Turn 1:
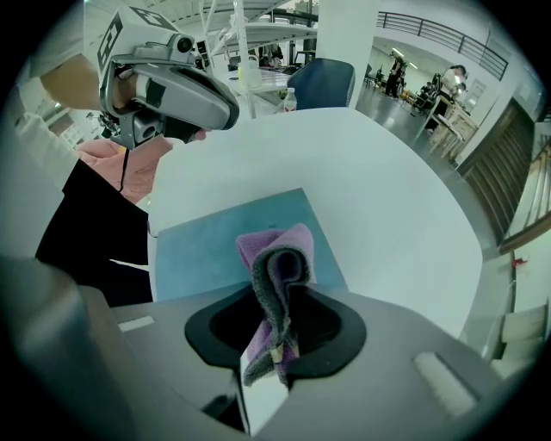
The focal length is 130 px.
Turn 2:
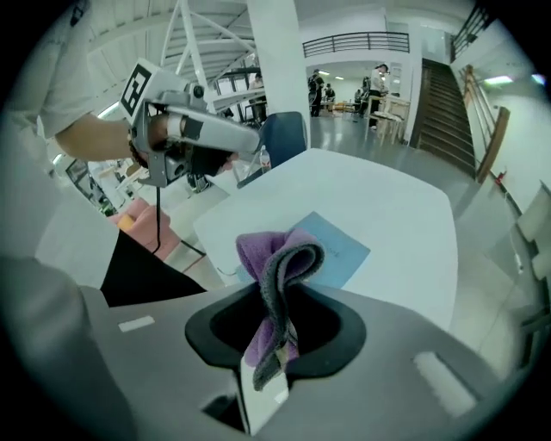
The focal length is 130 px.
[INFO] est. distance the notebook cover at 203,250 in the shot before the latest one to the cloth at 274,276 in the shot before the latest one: 0.10 m
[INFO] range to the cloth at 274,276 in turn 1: 0.08 m
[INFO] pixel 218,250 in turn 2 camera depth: 0.28 m
